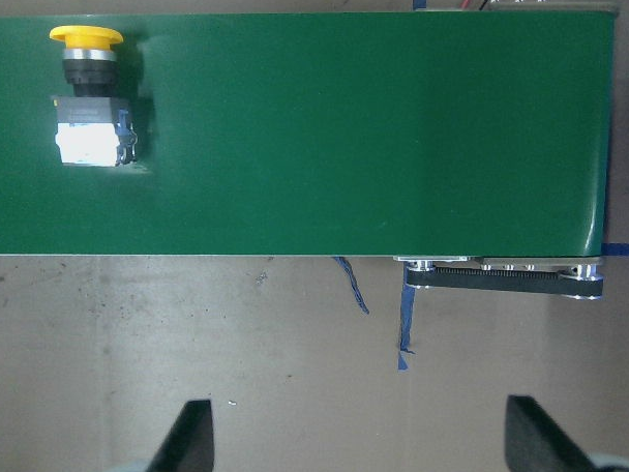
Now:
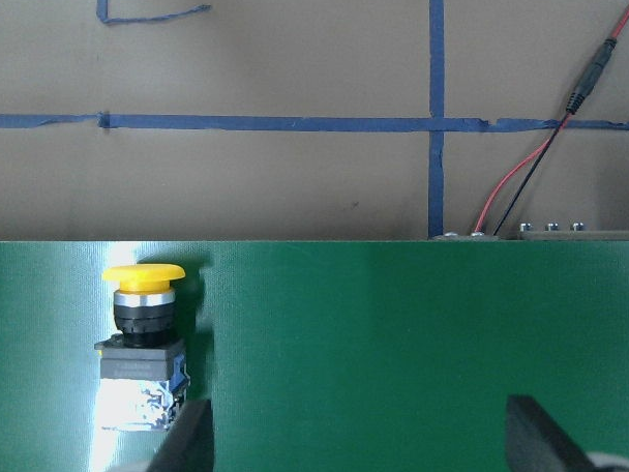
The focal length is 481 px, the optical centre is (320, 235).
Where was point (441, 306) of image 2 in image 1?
[417, 72]
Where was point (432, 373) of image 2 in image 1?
[408, 130]
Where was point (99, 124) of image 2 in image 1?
out of view
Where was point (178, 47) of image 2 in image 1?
out of view
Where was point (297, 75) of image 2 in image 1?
out of view
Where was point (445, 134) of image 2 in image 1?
out of view
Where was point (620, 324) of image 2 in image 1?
[570, 86]
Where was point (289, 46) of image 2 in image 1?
out of view
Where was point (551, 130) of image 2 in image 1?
out of view
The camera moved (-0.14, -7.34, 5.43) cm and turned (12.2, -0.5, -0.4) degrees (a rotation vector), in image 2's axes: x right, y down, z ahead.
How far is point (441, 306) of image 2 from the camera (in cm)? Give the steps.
In image 1: (417, 72)
Lens distortion: small
Without the rotation = (417, 72) rotated by (-12.2, 0.5, 0.4) degrees = (417, 180)
Shift in y = 180 - 306 = -126 px
Pixels from centre = 180 - 235 = -55 px
Depth = (focal length * move down - pixels from centre * move ahead) / shift = (481 * (-7.34) - (-55) * 5.43) / (-126) = (-3530.54 - (-298.65)) / (-126) = -3231.89 / (-126) = 25.6 cm
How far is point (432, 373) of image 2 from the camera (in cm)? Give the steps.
In image 1: (408, 130)
Lens distortion: small
Without the rotation = (408, 130) rotated by (-12.2, 0.5, 0.4) degrees = (411, 235)
Shift in y = 235 - 373 = -138 px
Pixels from centre = 235 - 235 = 0 px
Depth = (focal length * move down - pixels from centre * move ahead) / shift = (481 * (-7.34) - 0 * 5.43) / (-138) = (-3530.54 - 0) / (-138) = -3530.54 / (-138) = 25.6 cm
